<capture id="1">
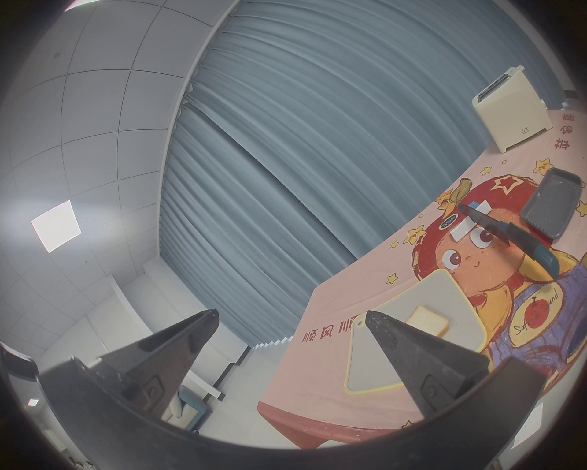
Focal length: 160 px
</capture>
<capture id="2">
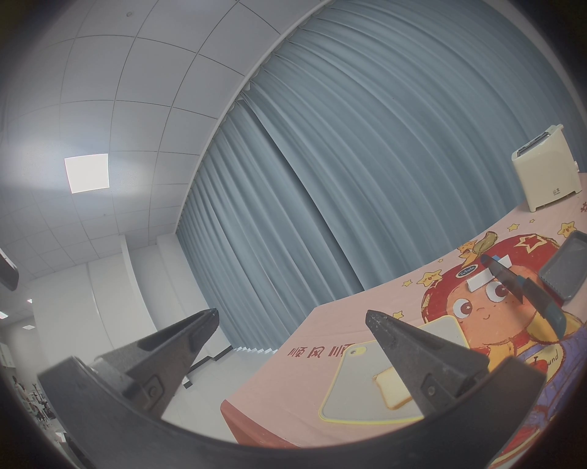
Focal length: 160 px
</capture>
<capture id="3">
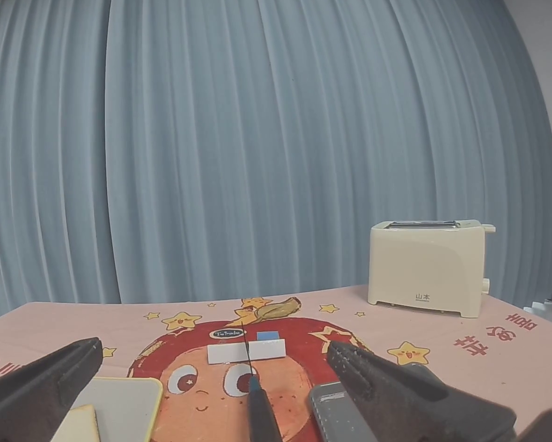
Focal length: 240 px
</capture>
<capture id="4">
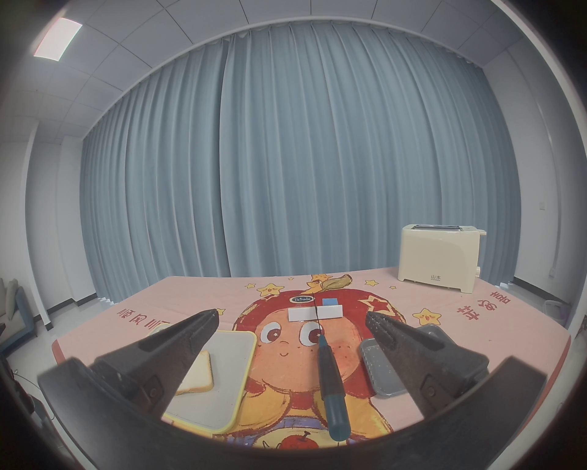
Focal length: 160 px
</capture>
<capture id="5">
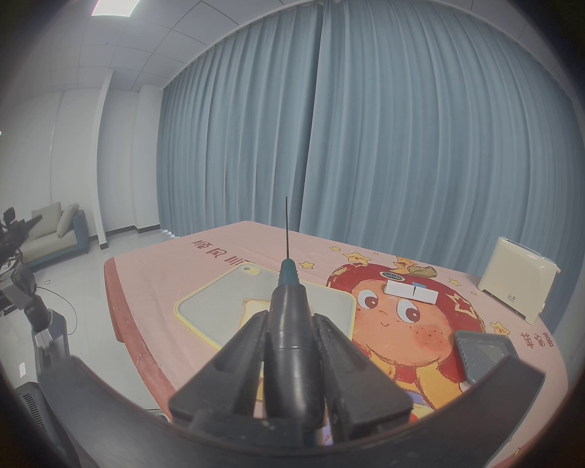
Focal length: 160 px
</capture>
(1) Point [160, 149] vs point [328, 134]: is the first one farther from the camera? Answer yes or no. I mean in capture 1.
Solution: yes
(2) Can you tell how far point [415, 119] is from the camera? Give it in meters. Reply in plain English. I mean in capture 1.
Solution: From where the picture was taken, point [415, 119] is about 0.66 meters away.
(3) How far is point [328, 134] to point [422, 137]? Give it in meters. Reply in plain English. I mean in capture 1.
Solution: Taking depth into account, point [328, 134] and point [422, 137] are 0.57 meters apart.
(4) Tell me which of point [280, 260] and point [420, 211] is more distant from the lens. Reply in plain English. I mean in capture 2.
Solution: Of the pair point [280, 260] and point [420, 211], the one farther out is point [280, 260].
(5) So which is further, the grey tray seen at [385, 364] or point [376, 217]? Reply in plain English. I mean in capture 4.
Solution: Of the grey tray seen at [385, 364] and point [376, 217], the one farther from the camera is point [376, 217].
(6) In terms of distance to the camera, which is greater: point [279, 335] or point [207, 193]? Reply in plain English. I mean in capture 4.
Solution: Of point [279, 335] and point [207, 193], the one sitting further away is point [207, 193].
